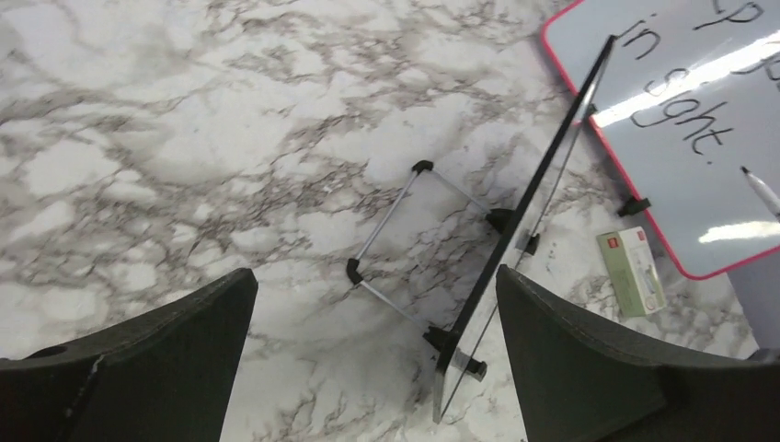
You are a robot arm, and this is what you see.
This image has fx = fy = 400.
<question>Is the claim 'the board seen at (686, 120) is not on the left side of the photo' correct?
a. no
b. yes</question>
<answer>b.</answer>
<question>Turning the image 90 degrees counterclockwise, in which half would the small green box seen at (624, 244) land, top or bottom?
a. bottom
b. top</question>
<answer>b.</answer>
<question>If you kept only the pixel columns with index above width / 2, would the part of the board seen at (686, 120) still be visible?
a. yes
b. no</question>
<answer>a.</answer>
